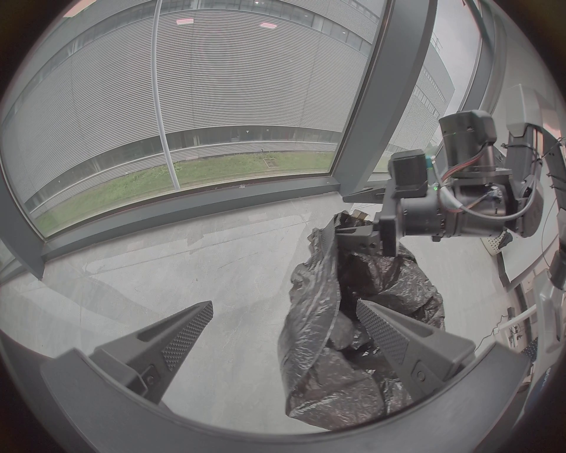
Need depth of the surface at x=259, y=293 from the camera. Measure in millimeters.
354

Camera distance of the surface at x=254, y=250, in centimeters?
42.8

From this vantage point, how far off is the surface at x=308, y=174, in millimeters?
640

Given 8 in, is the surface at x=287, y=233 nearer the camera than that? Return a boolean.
false

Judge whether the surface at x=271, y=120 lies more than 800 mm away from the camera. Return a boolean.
false

